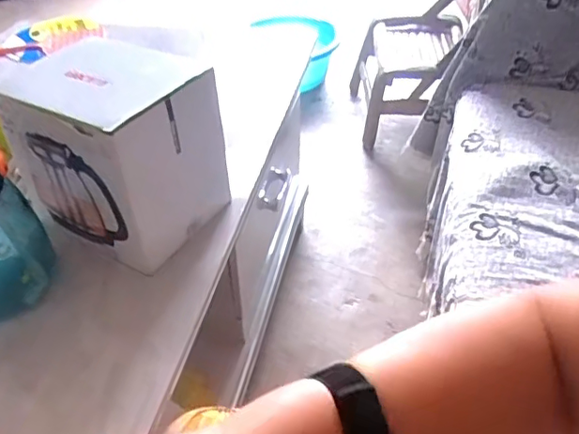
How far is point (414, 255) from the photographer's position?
133.5 centimetres

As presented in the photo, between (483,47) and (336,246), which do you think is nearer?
(483,47)

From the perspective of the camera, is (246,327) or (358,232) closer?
(246,327)

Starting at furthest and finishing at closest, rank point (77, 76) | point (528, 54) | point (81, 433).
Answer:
point (528, 54)
point (77, 76)
point (81, 433)

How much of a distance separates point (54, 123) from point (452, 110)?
36.77 inches

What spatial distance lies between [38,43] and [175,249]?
2.677ft

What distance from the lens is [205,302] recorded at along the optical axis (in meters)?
0.668

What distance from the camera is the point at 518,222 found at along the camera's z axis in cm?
82.3

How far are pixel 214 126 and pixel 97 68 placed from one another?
0.498 feet

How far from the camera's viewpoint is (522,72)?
3.682 ft

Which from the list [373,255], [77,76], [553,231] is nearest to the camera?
[77,76]

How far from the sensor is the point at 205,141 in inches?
26.19

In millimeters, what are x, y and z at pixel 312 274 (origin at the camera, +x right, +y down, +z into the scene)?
(53, 132, 1306)

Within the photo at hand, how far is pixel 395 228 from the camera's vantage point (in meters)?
1.402

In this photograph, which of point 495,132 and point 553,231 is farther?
point 495,132

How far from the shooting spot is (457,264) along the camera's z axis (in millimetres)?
800

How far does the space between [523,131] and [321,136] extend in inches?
32.95

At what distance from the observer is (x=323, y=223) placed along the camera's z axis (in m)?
1.424

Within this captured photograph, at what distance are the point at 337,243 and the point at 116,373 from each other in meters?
0.852

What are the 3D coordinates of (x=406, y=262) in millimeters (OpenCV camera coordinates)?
(270, 104, 1327)

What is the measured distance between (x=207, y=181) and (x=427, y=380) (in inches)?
16.72

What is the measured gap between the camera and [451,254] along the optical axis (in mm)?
841

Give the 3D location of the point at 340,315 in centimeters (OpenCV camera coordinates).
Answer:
(10.8, 21.1, 123.7)
